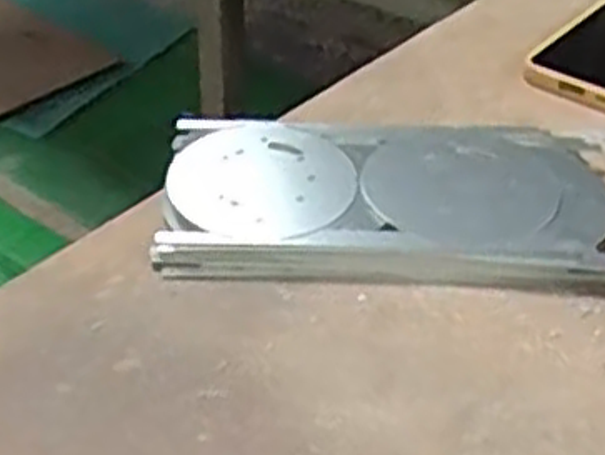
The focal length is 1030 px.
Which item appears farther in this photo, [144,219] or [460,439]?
[144,219]

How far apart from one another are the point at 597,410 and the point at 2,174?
5.399 feet

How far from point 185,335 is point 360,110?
0.687 ft

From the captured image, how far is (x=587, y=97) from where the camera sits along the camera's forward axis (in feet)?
2.036

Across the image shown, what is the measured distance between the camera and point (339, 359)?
45.7 centimetres

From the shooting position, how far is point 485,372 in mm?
457

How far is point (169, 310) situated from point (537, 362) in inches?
6.46

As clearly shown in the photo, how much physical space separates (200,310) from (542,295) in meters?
0.157

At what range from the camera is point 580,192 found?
52.8cm

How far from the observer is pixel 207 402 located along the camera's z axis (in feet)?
1.436

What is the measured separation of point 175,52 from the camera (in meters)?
2.016

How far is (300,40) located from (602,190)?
569 mm

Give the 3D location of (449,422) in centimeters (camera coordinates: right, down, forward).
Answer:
(5.8, 7.8, 43.4)

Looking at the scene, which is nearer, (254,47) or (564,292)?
(564,292)

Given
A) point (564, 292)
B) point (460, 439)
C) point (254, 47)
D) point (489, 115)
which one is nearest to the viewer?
point (460, 439)

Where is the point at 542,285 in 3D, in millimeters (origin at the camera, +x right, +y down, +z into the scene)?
(110, 26, 496)

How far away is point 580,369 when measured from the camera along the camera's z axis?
1.508 ft

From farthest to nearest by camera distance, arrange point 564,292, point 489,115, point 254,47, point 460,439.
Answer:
1. point 254,47
2. point 489,115
3. point 564,292
4. point 460,439

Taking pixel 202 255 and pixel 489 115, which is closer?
pixel 202 255

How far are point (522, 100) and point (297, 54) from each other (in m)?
0.484

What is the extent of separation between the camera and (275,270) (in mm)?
496

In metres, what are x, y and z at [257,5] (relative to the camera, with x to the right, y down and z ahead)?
(-0.046, -0.227, 1.047)

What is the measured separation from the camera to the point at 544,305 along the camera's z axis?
48.9 cm
